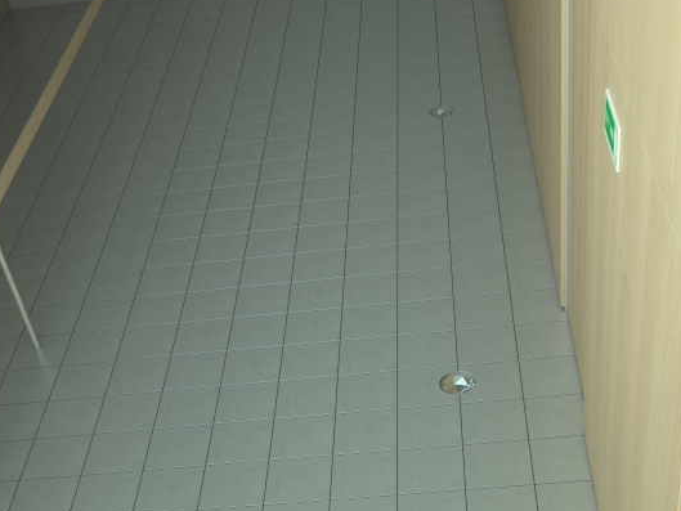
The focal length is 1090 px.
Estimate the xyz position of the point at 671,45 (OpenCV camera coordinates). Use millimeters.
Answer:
(795, -485, 2802)

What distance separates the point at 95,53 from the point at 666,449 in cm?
830

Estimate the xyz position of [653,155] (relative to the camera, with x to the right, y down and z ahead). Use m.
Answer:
(0.85, -0.26, 3.09)

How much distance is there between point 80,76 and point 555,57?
5.38m

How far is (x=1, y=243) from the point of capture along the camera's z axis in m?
7.69

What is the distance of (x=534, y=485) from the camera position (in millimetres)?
4983

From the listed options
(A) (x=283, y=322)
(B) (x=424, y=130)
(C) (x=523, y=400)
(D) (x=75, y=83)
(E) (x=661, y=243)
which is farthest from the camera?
(D) (x=75, y=83)

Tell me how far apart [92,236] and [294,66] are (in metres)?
2.71

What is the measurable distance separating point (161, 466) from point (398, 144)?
3.47 m

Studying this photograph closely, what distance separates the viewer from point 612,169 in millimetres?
3904

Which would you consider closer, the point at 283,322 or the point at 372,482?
the point at 372,482

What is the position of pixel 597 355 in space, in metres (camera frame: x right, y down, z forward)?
(1.06, 0.41, 4.53)

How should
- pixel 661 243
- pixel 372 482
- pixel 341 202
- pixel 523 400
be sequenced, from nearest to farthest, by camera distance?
pixel 661 243
pixel 372 482
pixel 523 400
pixel 341 202

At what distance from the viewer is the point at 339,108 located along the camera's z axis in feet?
28.8

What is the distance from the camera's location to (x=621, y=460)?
3957 mm

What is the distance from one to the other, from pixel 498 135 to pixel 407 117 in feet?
2.53

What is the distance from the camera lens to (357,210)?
7.42 metres

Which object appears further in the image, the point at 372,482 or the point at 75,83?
the point at 75,83

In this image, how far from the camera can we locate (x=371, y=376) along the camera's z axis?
5877 millimetres

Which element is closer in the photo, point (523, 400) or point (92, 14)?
point (523, 400)

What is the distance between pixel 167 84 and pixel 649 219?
693 cm

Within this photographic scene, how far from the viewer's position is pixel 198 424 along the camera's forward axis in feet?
18.8

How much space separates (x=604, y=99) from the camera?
13.2 ft
